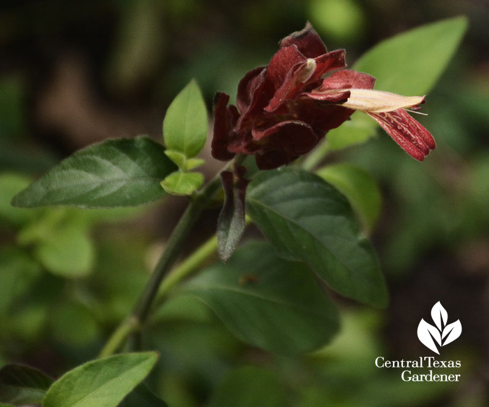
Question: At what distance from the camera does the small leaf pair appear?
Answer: 158 millimeters

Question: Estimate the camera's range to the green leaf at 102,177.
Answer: 148 millimeters

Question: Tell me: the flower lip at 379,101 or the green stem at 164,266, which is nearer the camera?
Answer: the flower lip

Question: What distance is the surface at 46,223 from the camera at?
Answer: 211 millimeters

